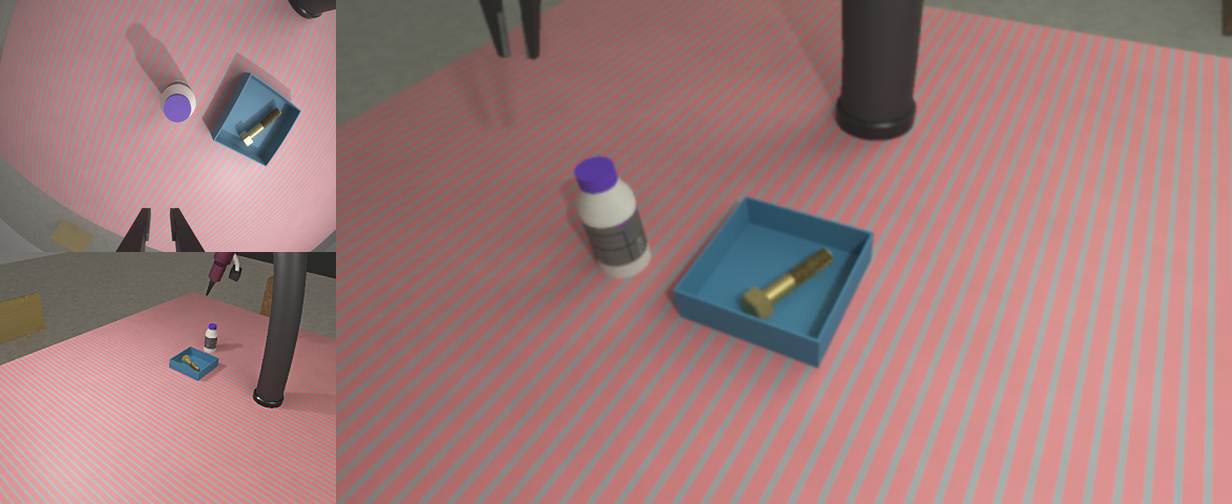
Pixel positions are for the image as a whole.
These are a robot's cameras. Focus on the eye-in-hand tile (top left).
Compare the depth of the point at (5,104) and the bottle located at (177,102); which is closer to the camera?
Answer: the bottle located at (177,102)
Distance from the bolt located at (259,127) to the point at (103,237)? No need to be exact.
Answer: 90 inches
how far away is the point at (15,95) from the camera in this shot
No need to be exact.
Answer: 12 inches
